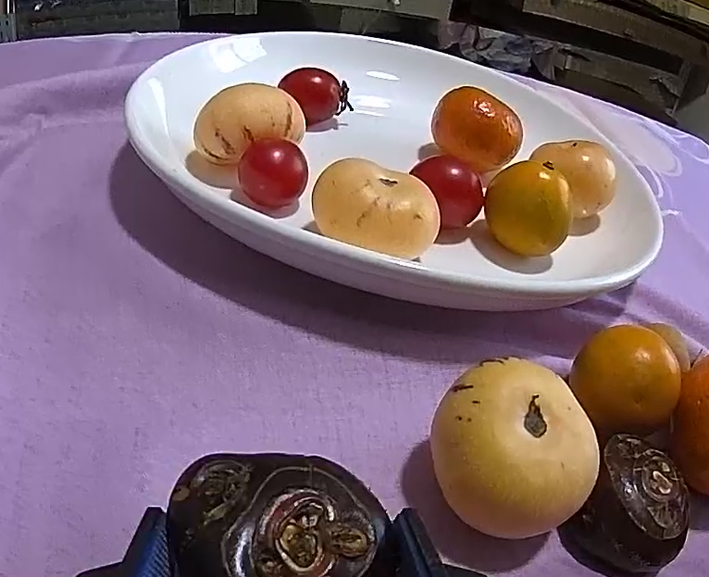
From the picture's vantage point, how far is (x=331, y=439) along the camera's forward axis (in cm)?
15.4

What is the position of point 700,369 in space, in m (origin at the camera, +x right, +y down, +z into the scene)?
(0.116, 0.022, 0.163)

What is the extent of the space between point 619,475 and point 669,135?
0.50 metres

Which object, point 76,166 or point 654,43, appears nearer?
point 76,166

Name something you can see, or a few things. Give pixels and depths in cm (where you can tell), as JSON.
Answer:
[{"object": "pale yellow fruit", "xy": [514, 460], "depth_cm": 12.4}, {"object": "dark brown water chestnut", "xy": [282, 553]}, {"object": "white oval plate", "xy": [467, 289], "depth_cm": 16.8}]

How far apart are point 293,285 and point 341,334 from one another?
2.7 centimetres

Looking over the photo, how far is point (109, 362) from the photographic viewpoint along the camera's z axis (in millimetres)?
157

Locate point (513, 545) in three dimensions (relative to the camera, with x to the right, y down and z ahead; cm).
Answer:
(4.5, 6.8, 14.0)

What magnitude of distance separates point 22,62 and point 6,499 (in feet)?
1.23

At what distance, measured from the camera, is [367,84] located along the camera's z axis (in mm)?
346

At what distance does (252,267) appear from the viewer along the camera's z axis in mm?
202

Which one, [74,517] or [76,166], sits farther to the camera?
[76,166]

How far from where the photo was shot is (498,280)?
0.550 ft

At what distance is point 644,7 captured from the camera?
1.25 meters

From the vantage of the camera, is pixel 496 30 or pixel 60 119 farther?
pixel 496 30

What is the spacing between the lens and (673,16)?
4.159ft

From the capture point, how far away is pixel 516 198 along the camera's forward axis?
0.22 metres

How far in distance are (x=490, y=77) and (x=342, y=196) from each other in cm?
21.7
